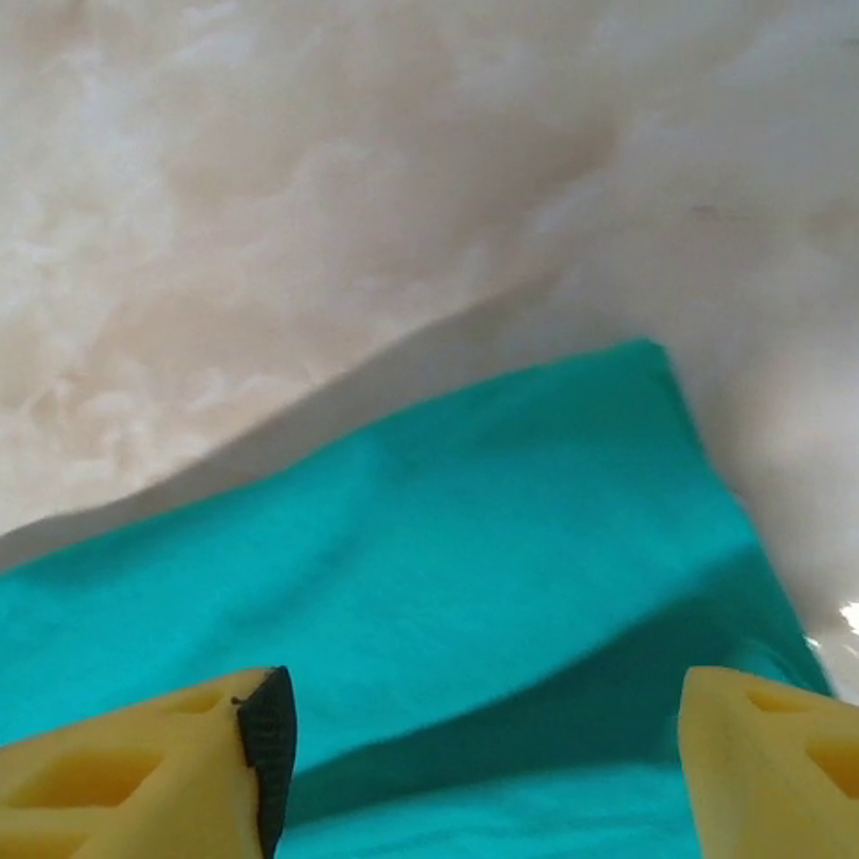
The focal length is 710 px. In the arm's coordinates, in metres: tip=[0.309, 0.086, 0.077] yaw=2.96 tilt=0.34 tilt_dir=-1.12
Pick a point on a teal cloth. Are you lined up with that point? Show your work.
Teal cloth: pixel (487, 582)
Spot straight below the gripper: (541, 551)
Offset right in the image ~ -0.012 m
Offset up in the image ~ -0.008 m
Image right, in the arm's axes = (cos(yaw), sin(yaw)) = (cos(2.96), sin(2.96)) = (-0.984, 0.181)
Image up, in the arm's axes = (-sin(yaw), cos(yaw)) = (-0.181, -0.984)
Move = offset right * image right + offset up * image up = -0.012 * (-0.984, 0.181) + (-0.008) * (-0.181, -0.984) = (0.013, 0.006) m
Goal = tip + move = (0.309, 0.086) + (0.013, 0.006) = (0.322, 0.092) m
Length of the move = sqrt(0.013**2 + 0.006**2) = 0.014 m
Lined up (within 0.02 m)? 0.014 < 0.02, so yes
